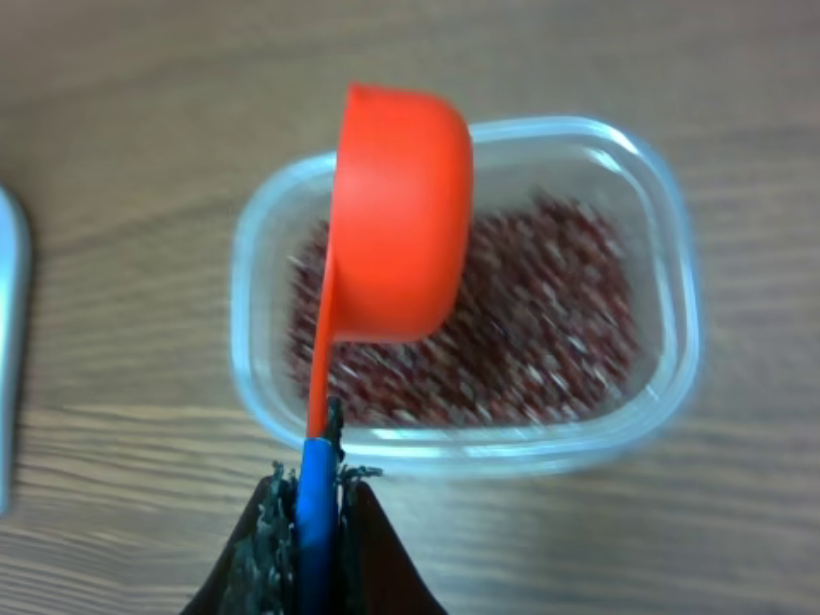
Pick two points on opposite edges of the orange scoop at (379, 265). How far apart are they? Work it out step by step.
Physical span ≈ 2.8 cm
Opposite edges: (327, 260), (460, 275)
Apparent span = √((460 - 327)² + (275 - 260)²) = 134 px
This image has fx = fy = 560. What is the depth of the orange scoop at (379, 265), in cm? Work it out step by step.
Depth = focal length · physical span / apparent span = 560 · 2.8 / 134 = 11.7 cm
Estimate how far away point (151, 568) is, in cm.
28.4
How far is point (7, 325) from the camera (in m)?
0.325
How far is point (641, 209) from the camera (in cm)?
18.4
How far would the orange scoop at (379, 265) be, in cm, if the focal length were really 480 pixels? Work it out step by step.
Depth = focal length · physical span / apparent span = 480 · 2.8 / 134 = 10.0 cm
